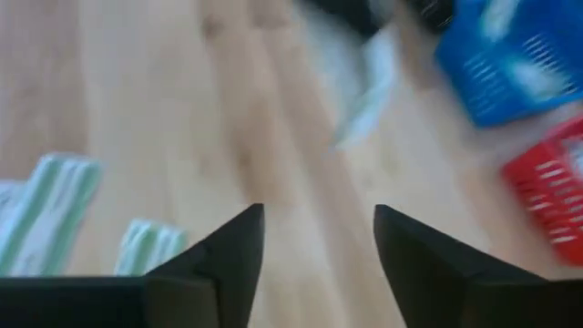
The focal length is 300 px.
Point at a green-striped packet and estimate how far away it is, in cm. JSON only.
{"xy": [39, 227], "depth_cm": 16.4}
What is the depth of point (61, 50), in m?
0.210
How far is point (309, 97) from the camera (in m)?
0.247
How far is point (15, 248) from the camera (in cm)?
15.8
